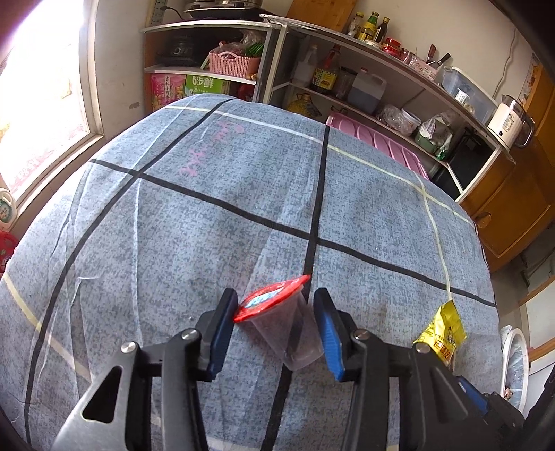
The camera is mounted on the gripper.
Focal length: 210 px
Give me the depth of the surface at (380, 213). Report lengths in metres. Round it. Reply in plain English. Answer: Looking through the camera, the surface at (380, 213) is about 0.21 metres away.
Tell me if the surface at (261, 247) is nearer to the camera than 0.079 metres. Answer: no
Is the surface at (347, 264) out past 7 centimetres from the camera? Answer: yes
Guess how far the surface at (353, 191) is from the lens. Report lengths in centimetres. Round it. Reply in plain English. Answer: In this image, the depth of the surface at (353, 191) is roughly 21 centimetres.
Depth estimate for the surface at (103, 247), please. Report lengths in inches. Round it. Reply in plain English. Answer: Looking through the camera, the surface at (103, 247) is about 4 inches away.
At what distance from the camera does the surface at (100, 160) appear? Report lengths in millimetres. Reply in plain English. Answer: In this image, the depth of the surface at (100, 160) is roughly 157 millimetres.
